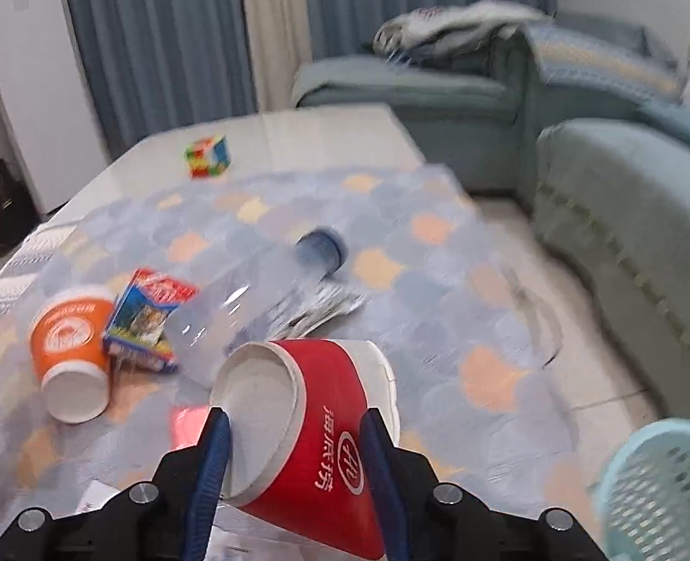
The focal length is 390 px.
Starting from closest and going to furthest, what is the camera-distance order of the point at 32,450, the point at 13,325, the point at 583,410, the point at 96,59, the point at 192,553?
the point at 192,553 → the point at 32,450 → the point at 13,325 → the point at 583,410 → the point at 96,59

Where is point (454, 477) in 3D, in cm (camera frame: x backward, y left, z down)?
(-19.3, -6.5, 10.9)

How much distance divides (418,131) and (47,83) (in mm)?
1762

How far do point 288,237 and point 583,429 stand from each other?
0.66 m

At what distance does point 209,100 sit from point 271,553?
2.23 meters

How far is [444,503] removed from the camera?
6.9 centimetres

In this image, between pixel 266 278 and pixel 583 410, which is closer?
pixel 266 278

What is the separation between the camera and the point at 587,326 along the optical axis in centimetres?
82.5

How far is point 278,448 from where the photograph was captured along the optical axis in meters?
0.09

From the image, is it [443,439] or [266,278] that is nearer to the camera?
[443,439]

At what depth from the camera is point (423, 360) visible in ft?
0.87

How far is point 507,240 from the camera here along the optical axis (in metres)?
1.13

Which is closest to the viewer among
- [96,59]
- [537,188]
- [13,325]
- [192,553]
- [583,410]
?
[192,553]

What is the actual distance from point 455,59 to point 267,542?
4.773 ft

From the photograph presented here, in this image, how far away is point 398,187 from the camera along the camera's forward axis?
49.2 cm

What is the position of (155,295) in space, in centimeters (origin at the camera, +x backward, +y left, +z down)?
(-28.5, 15.2, 0.9)

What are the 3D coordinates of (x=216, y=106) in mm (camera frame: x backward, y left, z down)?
(-1945, 687, -1006)

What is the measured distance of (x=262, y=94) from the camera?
1949 mm

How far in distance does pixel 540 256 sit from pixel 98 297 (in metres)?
1.12

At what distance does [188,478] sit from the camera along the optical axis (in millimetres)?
75

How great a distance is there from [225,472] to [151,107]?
232.5 cm

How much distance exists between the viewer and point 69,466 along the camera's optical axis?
19.4 centimetres

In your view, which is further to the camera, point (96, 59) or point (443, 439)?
point (96, 59)
